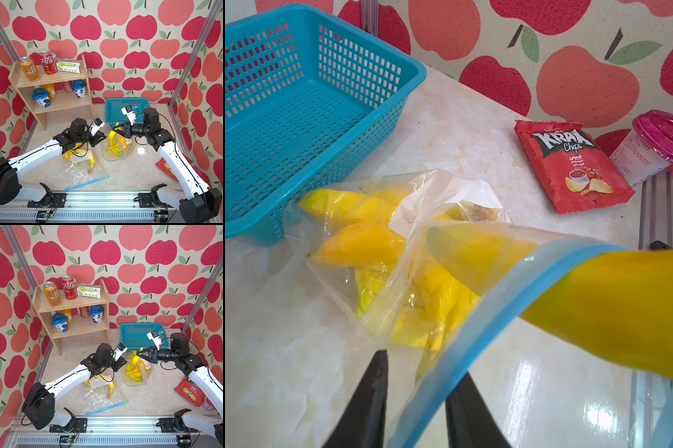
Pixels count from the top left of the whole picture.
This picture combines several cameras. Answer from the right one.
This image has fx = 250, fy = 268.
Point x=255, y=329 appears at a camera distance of 23.9 centimetres.
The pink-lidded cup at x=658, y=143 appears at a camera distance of 43.3 centimetres.
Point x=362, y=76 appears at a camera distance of 41.3 centimetres.
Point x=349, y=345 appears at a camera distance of 25.7 centimetres.
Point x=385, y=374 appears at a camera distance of 8.1 centimetres.
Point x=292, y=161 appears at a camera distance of 34.7 centimetres.
